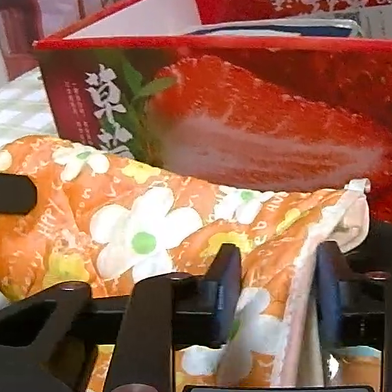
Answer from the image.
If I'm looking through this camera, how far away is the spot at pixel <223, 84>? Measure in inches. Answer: The depth is 10.3 inches.
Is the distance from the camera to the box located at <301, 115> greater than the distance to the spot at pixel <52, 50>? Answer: no
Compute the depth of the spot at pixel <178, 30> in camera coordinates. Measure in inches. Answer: 18.2 inches, roughly.
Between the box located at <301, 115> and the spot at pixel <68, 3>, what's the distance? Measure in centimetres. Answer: About 79.5 centimetres, straight-line.
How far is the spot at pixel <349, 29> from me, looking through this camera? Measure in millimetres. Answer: Somewhere near 349 millimetres.
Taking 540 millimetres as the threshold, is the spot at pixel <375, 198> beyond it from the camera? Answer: no
